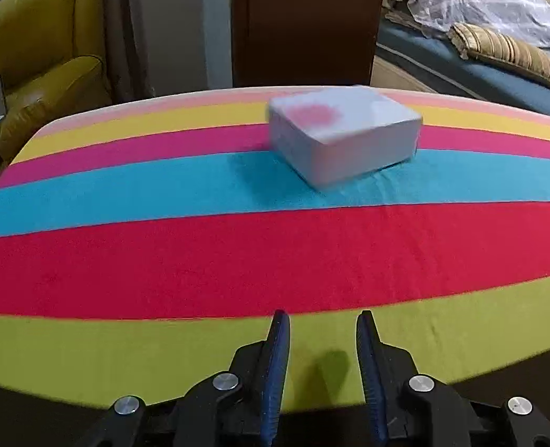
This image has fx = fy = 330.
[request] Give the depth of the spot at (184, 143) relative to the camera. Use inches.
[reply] 9.9 inches or so.
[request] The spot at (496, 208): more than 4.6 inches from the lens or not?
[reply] yes
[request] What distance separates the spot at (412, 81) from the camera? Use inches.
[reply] The depth is 48.8 inches.
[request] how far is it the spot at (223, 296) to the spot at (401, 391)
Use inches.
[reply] Straight line: 3.9 inches.
